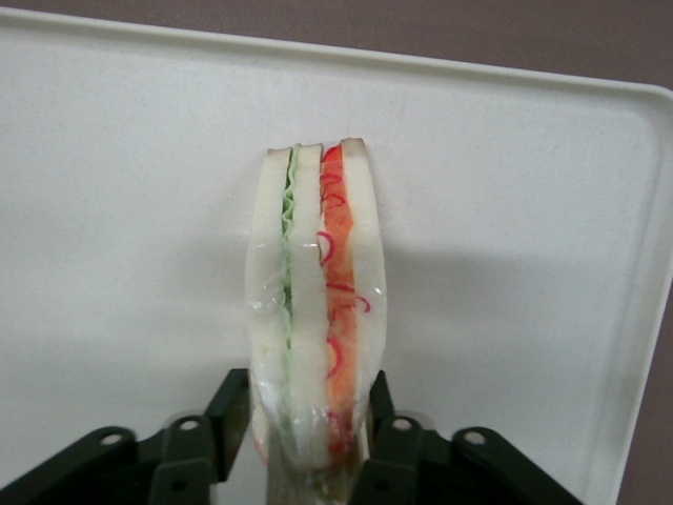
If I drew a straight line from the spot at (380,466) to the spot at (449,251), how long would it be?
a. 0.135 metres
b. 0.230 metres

a. 0.135 metres

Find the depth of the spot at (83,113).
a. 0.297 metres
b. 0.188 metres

b. 0.188 metres

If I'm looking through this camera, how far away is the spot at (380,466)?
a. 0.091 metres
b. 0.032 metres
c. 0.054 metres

a. 0.091 metres

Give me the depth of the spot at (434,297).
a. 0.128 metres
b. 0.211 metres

b. 0.211 metres

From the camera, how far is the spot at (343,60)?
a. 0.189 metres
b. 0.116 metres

a. 0.189 metres

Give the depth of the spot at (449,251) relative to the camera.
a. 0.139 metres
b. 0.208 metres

b. 0.208 metres

